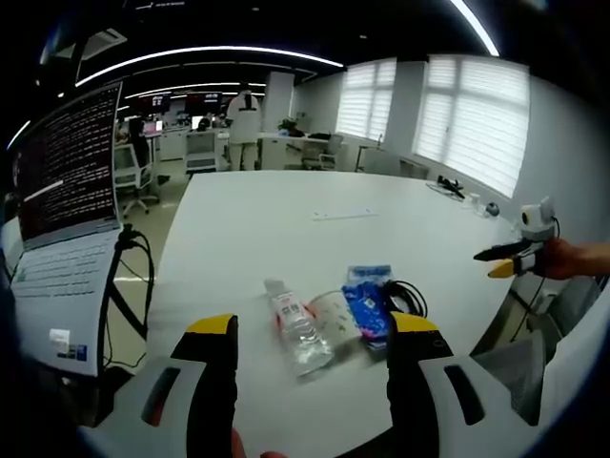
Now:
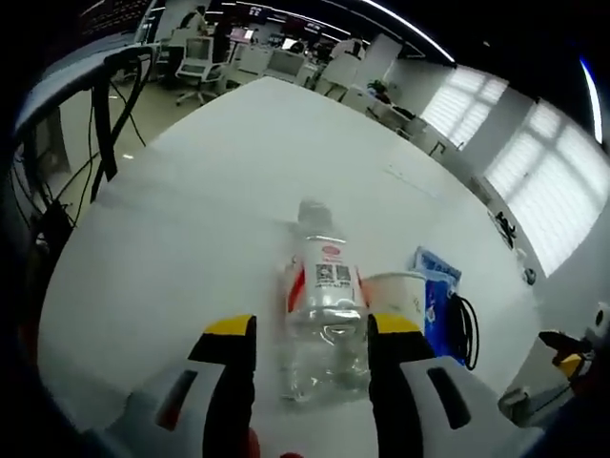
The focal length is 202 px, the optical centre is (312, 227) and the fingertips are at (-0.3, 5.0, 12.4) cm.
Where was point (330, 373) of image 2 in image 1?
[313, 355]
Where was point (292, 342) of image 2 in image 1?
[291, 350]
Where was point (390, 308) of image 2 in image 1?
[324, 313]
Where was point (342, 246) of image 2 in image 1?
[290, 295]
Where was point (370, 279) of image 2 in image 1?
[310, 303]
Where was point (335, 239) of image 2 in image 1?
[286, 294]
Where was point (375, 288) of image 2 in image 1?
[314, 307]
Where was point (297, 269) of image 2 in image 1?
[275, 315]
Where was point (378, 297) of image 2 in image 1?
[317, 310]
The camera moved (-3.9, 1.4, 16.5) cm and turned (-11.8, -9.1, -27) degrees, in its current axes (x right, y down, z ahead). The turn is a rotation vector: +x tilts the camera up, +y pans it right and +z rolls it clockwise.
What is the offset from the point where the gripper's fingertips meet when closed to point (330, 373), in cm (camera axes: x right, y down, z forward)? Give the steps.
In image 1: (313, 355)
Lens distortion: noticeable, but triangulation still works here
Without the rotation = (313, 355) rotated by (11.8, 9.1, 27) degrees = (299, 299)
Shift in y = 299 - 373 = -74 px
Pixels from centre = 299 - 227 = 72 px
Depth = (focal length * move down - pixels from centre * move ahead) / shift = (202 * 1.4 - 72 * 16.5) / (-74) = (282.8 - 1188) / (-74) = -905.2 / (-74) = 12.2 cm
Right of the camera ~ 1.4 cm
Down from the camera ~ 10.8 cm
From the fingertips = (right, down, depth) - fingertips = (1.4, 10.8, 12.2) - (-0.3, 5.0, 12.4) = (1.7, 5.8, -0.2) cm
Between the fingers? no
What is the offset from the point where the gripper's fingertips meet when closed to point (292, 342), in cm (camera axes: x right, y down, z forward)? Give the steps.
In image 1: (291, 350)
Lens distortion: too large to triangulate
Depth ~ 13.7 cm
Right of the camera ~ -1.5 cm
Down from the camera ~ 8.7 cm
From the fingertips = (right, down, depth) - fingertips = (-1.5, 8.7, 13.7) - (-0.3, 5.0, 12.4) = (-1.2, 3.7, 1.3) cm
Between the fingers? no
